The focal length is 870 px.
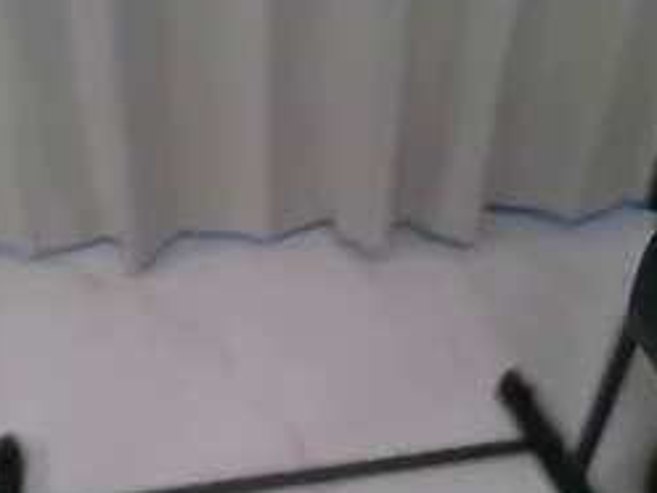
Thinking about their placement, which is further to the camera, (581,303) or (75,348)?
(581,303)

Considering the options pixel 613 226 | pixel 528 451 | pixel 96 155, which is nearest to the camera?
pixel 528 451

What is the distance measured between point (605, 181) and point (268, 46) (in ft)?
2.26

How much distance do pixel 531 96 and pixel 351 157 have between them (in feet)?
1.04

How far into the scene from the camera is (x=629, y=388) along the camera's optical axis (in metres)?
1.31

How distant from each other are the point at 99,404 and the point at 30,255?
37.9cm

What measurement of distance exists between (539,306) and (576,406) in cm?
22.9

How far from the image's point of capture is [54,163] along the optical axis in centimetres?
138.9

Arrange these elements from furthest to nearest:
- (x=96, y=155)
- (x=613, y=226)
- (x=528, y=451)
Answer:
(x=613, y=226) > (x=96, y=155) > (x=528, y=451)

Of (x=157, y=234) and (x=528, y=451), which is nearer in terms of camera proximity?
(x=528, y=451)

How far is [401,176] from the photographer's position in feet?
4.90

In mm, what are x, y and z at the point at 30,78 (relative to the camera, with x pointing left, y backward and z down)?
(463, -1299, -261)

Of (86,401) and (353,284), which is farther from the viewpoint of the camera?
(353,284)

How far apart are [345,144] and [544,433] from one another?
578 millimetres

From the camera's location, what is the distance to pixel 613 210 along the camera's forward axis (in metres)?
1.70

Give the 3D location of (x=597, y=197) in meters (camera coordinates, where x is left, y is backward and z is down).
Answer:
(-0.490, -1.645, -0.088)

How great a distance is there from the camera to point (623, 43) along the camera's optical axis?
1.45 metres

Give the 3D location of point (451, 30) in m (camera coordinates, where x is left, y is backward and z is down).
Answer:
(-0.188, -1.386, -0.337)

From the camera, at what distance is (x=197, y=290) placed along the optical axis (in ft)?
4.74

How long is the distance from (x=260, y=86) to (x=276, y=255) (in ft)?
1.03

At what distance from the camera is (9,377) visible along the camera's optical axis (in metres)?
1.25

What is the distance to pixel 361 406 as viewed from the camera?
1.25m

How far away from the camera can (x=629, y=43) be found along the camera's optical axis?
1462 millimetres
